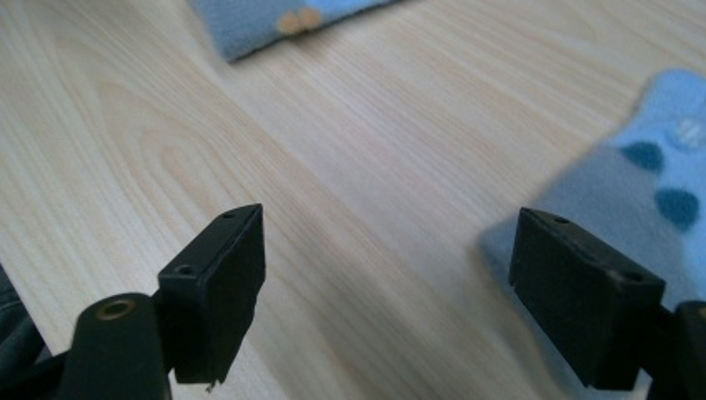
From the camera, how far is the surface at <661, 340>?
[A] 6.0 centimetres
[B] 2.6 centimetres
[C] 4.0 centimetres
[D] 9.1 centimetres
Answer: A
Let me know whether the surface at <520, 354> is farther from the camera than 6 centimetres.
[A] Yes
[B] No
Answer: A
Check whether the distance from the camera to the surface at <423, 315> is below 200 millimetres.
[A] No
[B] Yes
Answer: B
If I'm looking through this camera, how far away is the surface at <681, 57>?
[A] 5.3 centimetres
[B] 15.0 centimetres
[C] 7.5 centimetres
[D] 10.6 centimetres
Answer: B
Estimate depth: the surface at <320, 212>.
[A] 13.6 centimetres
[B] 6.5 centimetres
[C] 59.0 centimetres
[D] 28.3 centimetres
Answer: A
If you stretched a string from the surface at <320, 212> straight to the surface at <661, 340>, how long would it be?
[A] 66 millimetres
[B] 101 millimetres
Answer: B
